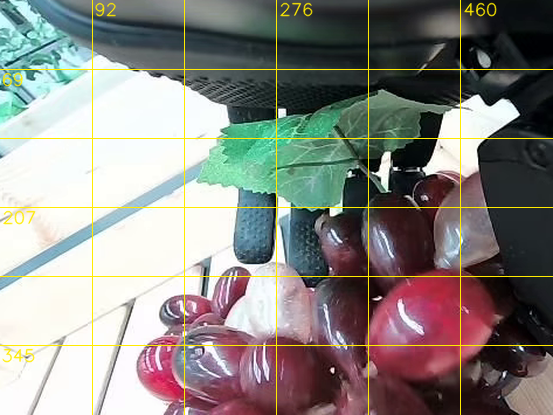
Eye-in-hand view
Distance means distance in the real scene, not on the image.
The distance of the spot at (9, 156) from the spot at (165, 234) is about 4 inches.
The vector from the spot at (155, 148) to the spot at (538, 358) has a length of 9 inches.
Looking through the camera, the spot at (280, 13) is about 2 inches away.
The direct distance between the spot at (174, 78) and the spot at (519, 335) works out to 4 inches.
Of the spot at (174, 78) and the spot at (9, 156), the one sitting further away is the spot at (9, 156).
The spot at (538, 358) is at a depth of 3 inches.
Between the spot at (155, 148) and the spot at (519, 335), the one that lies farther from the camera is the spot at (155, 148).
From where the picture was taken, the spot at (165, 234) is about 11 inches away.
